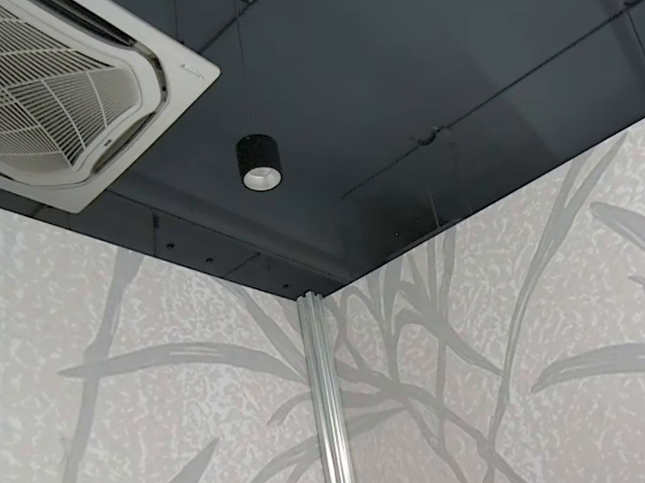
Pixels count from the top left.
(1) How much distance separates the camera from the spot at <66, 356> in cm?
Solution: 67.8
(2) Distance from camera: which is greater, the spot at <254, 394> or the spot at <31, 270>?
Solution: spot at <254, 394>
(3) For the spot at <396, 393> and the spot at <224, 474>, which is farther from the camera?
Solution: spot at <396, 393>
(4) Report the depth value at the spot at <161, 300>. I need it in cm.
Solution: 80.6
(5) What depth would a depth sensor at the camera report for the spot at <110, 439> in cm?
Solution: 67.0
